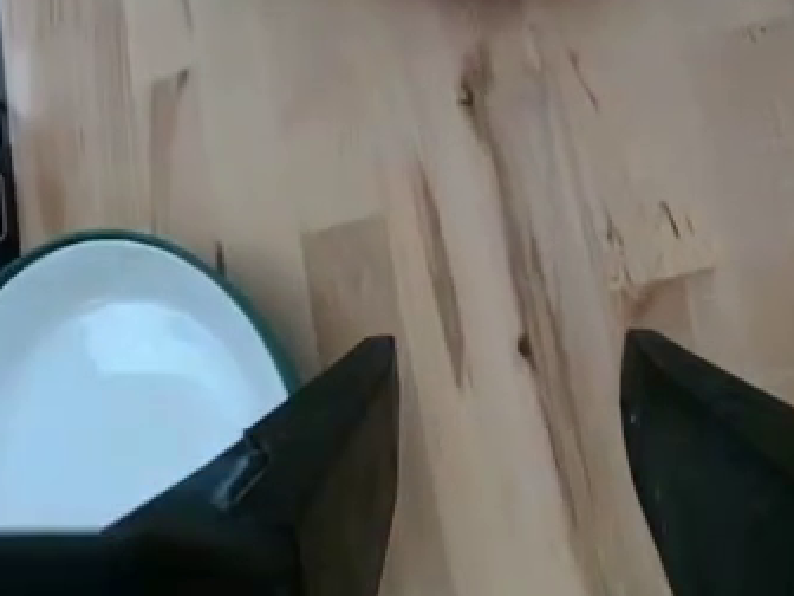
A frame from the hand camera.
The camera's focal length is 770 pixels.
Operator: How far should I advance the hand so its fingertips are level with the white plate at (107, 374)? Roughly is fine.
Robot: 24 cm
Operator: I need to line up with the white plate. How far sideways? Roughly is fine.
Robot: left: 18 cm
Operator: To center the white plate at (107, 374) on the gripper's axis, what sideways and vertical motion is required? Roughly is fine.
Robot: left: 18 cm and down: 14 cm
